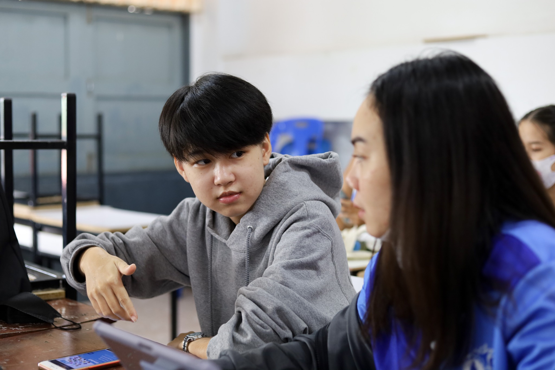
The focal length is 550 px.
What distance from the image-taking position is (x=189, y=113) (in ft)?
3.42

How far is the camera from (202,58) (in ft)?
15.6

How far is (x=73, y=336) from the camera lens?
1.06m

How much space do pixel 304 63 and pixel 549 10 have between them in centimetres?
173

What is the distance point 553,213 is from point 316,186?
21.9 inches

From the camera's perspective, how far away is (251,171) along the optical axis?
1.07 metres

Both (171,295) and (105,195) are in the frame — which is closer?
(171,295)

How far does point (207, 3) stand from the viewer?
4.69 m

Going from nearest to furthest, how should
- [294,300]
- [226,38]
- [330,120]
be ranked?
[294,300] < [330,120] < [226,38]

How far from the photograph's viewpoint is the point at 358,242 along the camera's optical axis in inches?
99.0

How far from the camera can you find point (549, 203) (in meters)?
0.64

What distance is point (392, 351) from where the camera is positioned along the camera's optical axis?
29.9 inches

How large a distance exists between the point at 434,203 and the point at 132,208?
4.15m

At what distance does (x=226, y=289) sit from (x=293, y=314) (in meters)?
0.31

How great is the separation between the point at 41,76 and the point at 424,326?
4015 millimetres

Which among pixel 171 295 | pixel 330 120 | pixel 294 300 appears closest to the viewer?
pixel 294 300

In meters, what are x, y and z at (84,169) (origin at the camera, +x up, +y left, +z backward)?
(0.12, 1.51, -4.30)

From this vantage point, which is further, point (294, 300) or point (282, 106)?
point (282, 106)

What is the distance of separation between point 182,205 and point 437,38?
7.84 feet

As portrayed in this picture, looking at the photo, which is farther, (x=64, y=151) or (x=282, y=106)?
(x=282, y=106)

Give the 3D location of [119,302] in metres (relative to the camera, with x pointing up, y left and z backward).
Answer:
(-0.22, 0.30, -1.05)

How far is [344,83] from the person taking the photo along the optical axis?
3729mm

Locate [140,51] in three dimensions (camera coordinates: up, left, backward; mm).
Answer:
(1104, 1129, -4520)
